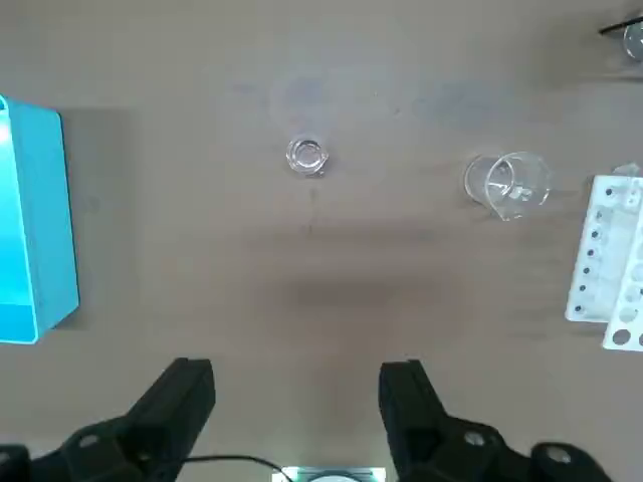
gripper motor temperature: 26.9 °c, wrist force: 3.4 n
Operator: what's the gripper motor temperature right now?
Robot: 26.9 °c
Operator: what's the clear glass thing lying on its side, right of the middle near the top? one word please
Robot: beaker
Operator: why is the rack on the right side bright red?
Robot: it isn't red, the rack on the right is white.
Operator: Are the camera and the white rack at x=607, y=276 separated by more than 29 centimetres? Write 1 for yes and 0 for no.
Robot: 1
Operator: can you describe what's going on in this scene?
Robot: it's a view down onto a grayish-tan surface with some lab items spread out on it. there's a blue bin at the left, clear glassware across the upper part and a white rack with holes on the right. two black gripper fingers reach in from the bottom.
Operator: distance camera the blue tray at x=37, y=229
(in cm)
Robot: about 52 centimetres
